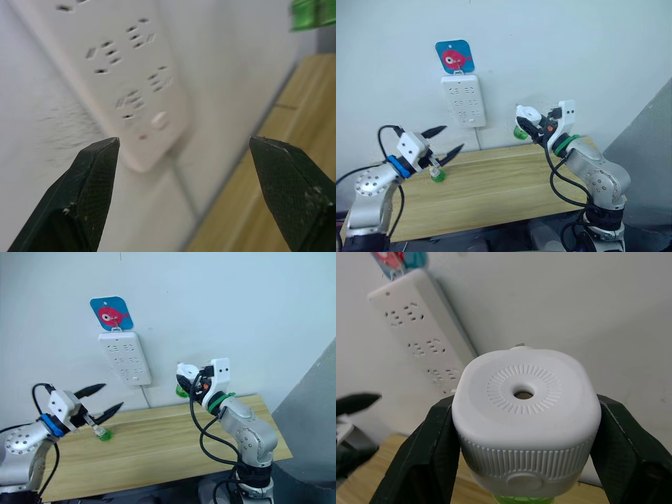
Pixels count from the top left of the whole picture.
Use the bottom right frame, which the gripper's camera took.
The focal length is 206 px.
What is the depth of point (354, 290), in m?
0.294
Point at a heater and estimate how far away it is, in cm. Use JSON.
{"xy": [524, 410], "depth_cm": 7.4}
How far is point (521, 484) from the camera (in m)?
0.075
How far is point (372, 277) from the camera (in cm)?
26.7
